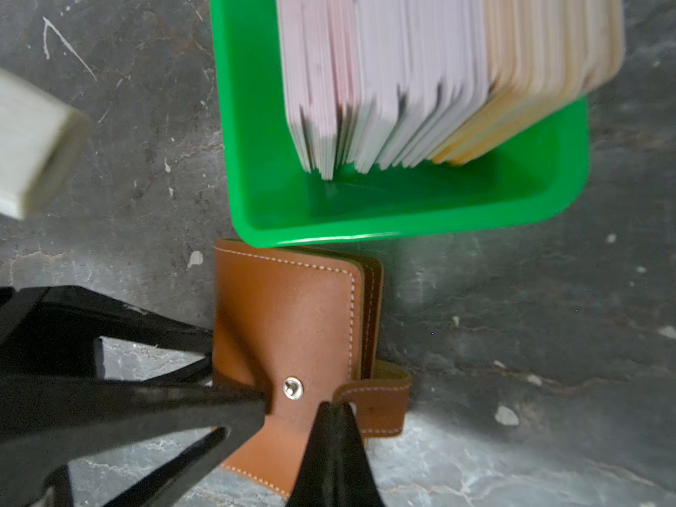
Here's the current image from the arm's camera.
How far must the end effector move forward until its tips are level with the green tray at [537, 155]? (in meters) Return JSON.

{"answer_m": 0.011}

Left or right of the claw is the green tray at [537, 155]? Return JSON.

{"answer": "right"}

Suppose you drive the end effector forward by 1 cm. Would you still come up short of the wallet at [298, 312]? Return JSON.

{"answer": true}

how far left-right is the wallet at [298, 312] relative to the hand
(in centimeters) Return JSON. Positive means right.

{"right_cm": -1.3}

